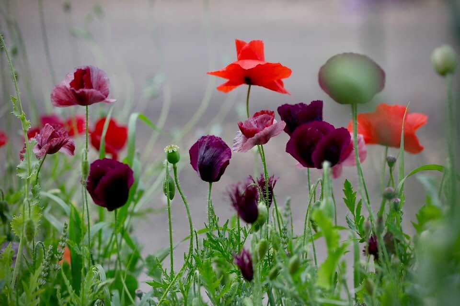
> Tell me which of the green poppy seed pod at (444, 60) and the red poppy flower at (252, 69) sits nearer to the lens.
The green poppy seed pod
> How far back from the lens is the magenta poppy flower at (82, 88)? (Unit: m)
Approximately 1.077 m
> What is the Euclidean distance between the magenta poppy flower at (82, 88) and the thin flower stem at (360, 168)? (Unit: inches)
Approximately 14.6 in
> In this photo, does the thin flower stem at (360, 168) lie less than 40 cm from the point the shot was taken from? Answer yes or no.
No
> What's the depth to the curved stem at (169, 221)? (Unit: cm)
Approximately 99.8 cm
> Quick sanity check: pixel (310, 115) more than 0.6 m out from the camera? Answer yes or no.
Yes
